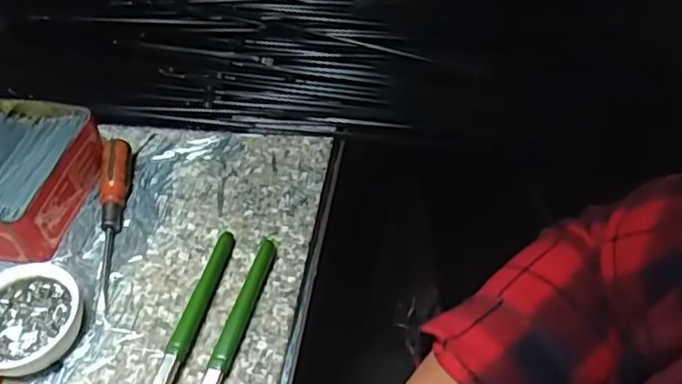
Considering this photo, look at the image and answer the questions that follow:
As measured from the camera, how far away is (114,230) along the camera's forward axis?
45.3cm

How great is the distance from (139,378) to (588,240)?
28.0 centimetres

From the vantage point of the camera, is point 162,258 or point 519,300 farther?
point 162,258

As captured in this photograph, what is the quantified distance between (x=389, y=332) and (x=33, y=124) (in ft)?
1.95

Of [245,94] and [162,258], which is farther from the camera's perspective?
[245,94]

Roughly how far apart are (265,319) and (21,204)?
0.19 m

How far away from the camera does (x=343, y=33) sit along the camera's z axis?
0.55 meters

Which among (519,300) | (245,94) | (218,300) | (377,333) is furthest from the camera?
(377,333)

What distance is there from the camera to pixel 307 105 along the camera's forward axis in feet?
1.78

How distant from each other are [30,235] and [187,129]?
163mm

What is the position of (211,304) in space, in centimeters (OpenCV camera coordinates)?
(-8.7, 7.5, 41.8)

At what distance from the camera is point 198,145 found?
0.52 m

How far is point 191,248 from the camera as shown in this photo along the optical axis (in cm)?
44.9

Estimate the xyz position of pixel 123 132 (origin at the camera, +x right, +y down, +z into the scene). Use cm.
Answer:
(-19.1, -5.2, 54.2)

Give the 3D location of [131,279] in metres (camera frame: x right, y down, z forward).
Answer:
(-0.145, 0.061, 0.431)

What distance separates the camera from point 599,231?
372 millimetres

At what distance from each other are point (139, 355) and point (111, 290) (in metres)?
0.06

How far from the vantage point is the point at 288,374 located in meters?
0.39

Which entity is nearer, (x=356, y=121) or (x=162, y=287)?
(x=162, y=287)

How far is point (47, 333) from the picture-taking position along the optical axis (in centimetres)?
39.1

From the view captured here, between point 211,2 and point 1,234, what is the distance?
0.27m

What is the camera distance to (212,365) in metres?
0.38

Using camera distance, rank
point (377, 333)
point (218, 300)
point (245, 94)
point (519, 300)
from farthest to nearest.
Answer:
point (377, 333) → point (245, 94) → point (218, 300) → point (519, 300)
